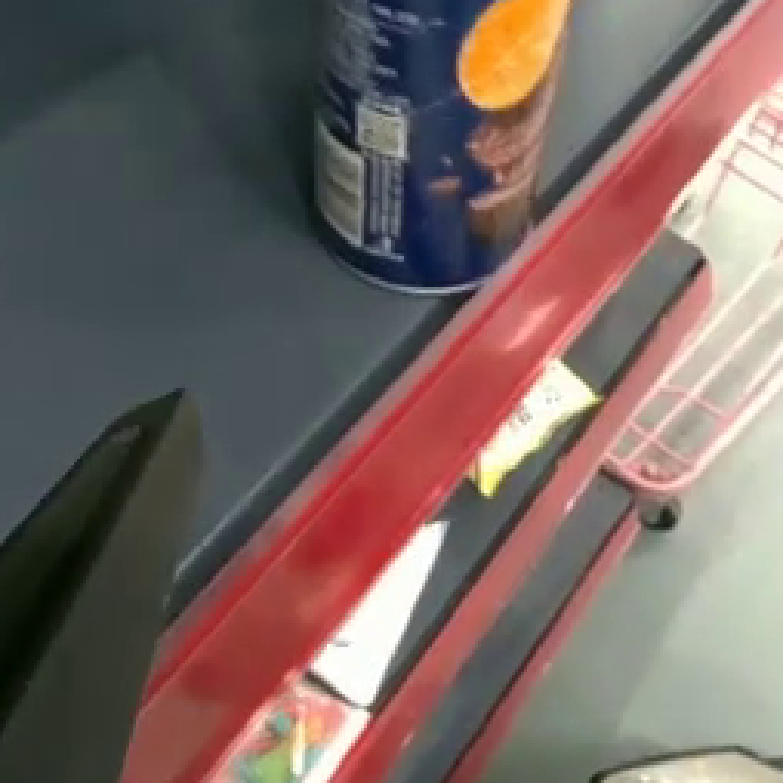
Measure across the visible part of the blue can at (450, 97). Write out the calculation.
True span: about 5.9 cm
Endpoints: (319, 96), (550, 99)
Span in pixels = sqrt((550 - 319)^2 + (99 - 96)^2) = 231 px
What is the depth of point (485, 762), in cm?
110.4
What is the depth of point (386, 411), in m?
0.276
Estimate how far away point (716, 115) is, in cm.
39.1
